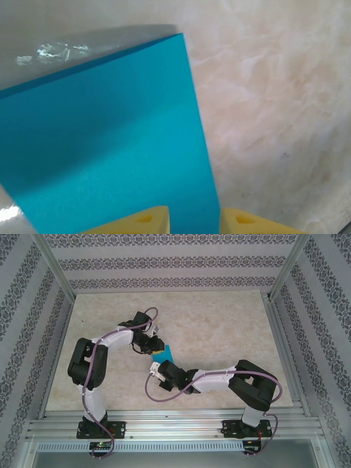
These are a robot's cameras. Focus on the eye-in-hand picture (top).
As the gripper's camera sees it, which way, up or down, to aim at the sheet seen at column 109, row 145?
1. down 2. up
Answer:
2
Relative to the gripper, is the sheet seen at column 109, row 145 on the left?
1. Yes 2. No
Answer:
1
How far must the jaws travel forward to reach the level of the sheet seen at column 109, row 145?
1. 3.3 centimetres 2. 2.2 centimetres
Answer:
1
